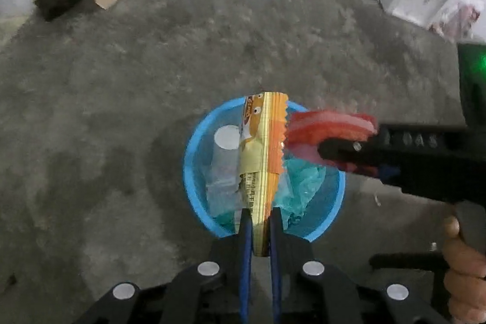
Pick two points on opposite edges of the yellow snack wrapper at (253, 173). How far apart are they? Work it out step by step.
Actual size ≈ 2.1 cm
Edges: (238, 172), (280, 175)
Apparent size = √((280 - 238)² + (175 - 172)²) = 42 px
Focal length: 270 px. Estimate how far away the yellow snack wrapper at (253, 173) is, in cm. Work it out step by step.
Distance = focal length × actual size / apparent size = 270 × 2.1 / 42 = 13.5 cm
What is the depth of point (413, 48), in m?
0.92
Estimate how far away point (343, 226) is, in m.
0.62
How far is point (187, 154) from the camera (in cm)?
38.7
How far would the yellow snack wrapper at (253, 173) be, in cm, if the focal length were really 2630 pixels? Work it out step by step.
Distance = focal length × actual size / apparent size = 2630 × 2.1 / 42 = 131.5 cm
